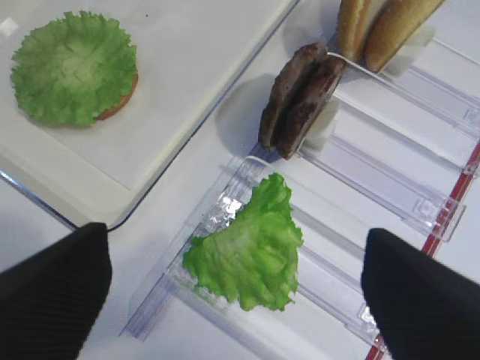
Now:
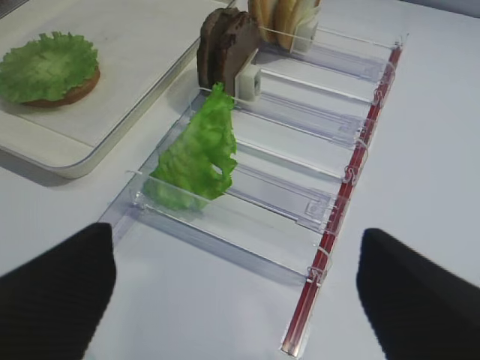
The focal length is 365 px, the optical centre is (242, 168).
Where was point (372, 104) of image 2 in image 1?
[463, 172]
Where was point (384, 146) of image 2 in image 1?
[464, 239]
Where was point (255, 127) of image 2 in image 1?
[316, 185]
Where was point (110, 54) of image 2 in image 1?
[151, 44]
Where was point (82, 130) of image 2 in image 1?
[117, 163]
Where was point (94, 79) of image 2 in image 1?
[132, 87]
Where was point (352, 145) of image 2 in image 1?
[428, 230]
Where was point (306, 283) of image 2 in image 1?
out of view
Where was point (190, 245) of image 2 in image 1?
[227, 339]
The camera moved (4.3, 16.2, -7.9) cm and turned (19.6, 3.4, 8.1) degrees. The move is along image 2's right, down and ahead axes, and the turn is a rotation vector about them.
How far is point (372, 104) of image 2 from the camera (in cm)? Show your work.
Match in image 1: (463, 172)
Lens distortion: small
With the camera's turn undone = (463, 172) rotated by (-19.6, -3.4, -8.1) degrees = (451, 268)
Parallax in y = 268 - 104 = 164 px
Pixels from centre = 268 - 168 = 100 px
Depth = (focal length × move down - pixels from centre × move ahead) / parallax = (365 × 16.2 - 100 × (-7.9)) / 164 = (5913 - (-790)) / 164 = 6703 / 164 = 40.9 cm
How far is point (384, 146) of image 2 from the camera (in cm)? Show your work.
Match in image 1: (464, 239)
Lens distortion: small
With the camera's turn undone = (464, 239) rotated by (-19.6, -3.4, -8.1) degrees = (477, 342)
Parallax in y = 342 - 146 = 196 px
Pixels from centre = 342 - 168 = 174 px
Depth = (focal length × move down - pixels from centre × move ahead) / parallax = (365 × 16.2 - 174 × (-7.9)) / 196 = (5913 - (-1374.6)) / 196 = 7287.6 / 196 = 37.2 cm
